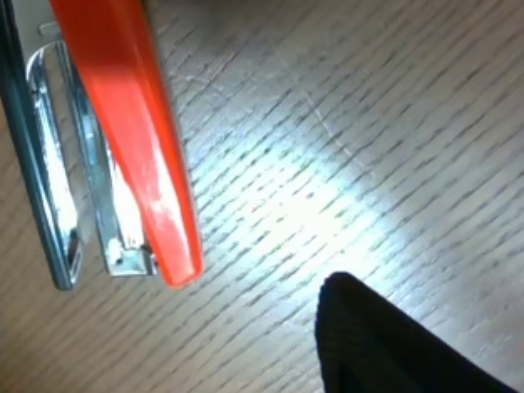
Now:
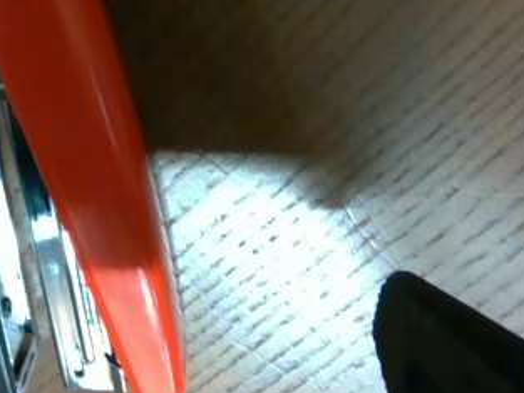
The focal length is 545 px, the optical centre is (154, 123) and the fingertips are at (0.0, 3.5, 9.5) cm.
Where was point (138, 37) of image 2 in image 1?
out of view
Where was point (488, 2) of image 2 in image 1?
out of view
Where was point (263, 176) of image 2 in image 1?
[257, 100]
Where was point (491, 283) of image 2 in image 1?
[441, 180]
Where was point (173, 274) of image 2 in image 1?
[189, 183]
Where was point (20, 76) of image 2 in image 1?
[72, 26]
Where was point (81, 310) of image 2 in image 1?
[118, 209]
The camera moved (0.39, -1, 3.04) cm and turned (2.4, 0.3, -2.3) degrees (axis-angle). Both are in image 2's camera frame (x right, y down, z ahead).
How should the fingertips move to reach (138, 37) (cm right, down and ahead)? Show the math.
In image 1: out of view, so can't triangulate
Depth ≈ 10.4 cm
Right of the camera = (x - centre x) · depth / focal length = (138 - 154) · 10.4 / 545 = -0.3 cm
Down from the camera = (y - centre y) · depth / focal length = (37 - 123) · 10.4 / 545 = -1.6 cm
From the fingertips = (right, down, depth) - fingertips = (-0.3, -1.6, 10.4) - (0.0, 3.5, 9.5) = (-0.3, -5.1, 0.9) cm
Between the fingers? no
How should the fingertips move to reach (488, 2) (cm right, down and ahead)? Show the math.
In image 1: out of view, so can't triangulate
Depth ≈ 9.8 cm
Right of the camera = (x - centre x) · depth / focal length = (488 - 154) · 9.8 / 545 = 6.0 cm
Down from the camera = (y - centre y) · depth / focal length = (2 - 123) · 9.8 / 545 = -2.2 cm
From the fingertips = (right, down, depth) - fingertips = (6.0, -2.2, 9.8) - (0.0, 3.5, 9.5) = (6.0, -5.7, 0.3) cm
Between the fingers? no
